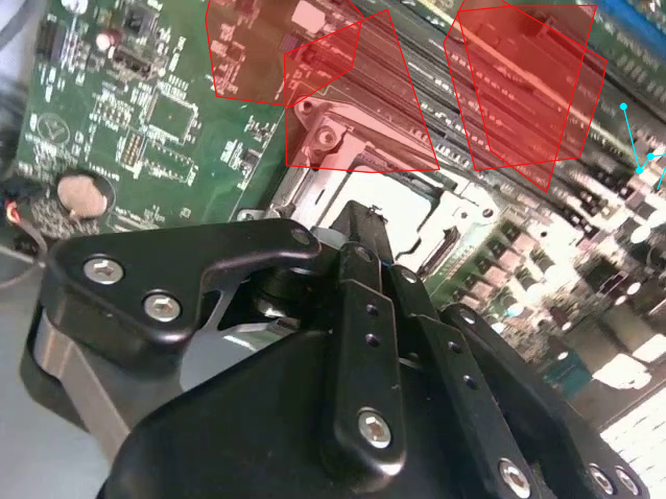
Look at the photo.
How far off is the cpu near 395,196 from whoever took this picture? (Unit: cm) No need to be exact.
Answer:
18 cm
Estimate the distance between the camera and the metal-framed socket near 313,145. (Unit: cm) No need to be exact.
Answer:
17 cm
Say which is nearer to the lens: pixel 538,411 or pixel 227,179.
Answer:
Pixel 538,411
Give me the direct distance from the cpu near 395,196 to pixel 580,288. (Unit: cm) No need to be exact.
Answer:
12 cm
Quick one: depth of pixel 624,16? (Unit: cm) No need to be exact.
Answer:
15 cm
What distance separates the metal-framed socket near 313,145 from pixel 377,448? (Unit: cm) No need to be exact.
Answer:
13 cm
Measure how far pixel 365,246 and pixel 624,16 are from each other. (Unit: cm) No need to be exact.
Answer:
12 cm
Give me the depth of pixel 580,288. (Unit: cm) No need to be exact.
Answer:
22 cm
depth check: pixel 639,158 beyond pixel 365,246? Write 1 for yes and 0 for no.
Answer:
1
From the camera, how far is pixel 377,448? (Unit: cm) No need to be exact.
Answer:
6 cm
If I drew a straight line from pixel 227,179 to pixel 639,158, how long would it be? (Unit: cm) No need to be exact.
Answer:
17 cm
